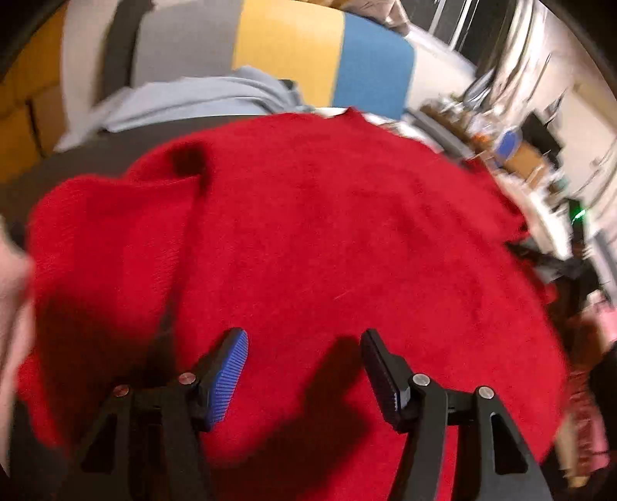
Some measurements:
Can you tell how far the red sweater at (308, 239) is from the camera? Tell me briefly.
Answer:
16.0 cm.
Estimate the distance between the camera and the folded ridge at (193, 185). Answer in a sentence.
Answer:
That's 16.2 cm.
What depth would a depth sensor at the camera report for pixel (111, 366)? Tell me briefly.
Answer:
About 9.0 cm.
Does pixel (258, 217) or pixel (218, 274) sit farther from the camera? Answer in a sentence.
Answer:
That's pixel (258, 217).
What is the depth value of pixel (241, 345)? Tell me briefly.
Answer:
10.4 cm or so.
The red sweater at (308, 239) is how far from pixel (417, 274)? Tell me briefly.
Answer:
Approximately 8.5 cm.
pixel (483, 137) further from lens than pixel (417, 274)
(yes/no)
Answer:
yes
